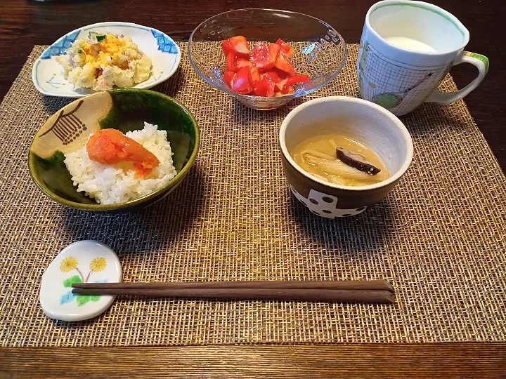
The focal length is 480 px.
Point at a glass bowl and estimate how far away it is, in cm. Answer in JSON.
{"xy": [269, 29], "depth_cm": 49.4}
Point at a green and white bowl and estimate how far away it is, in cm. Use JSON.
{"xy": [115, 118], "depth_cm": 39.1}
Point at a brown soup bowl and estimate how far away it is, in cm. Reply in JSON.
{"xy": [353, 128], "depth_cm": 36.3}
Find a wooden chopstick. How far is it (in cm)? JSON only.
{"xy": [241, 292], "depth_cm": 32.0}
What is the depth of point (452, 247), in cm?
34.7
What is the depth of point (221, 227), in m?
0.36
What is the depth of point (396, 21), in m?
0.43
